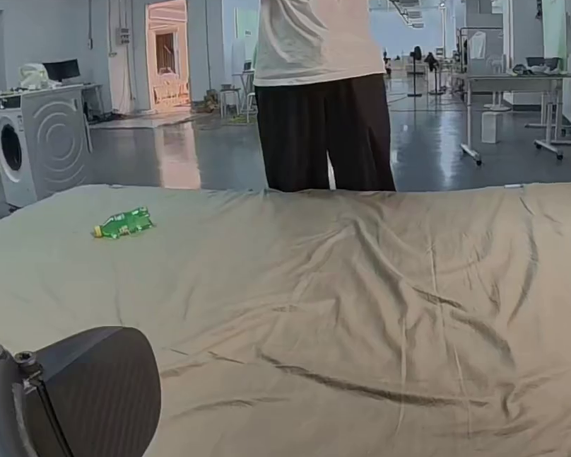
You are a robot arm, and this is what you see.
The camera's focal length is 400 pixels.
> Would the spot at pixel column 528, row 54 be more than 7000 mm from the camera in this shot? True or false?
false
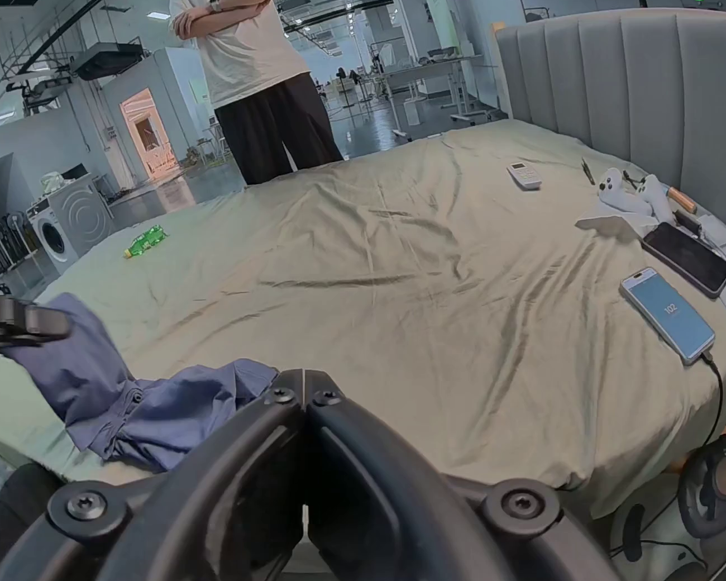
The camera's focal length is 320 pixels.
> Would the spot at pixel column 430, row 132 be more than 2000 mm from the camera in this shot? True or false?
true
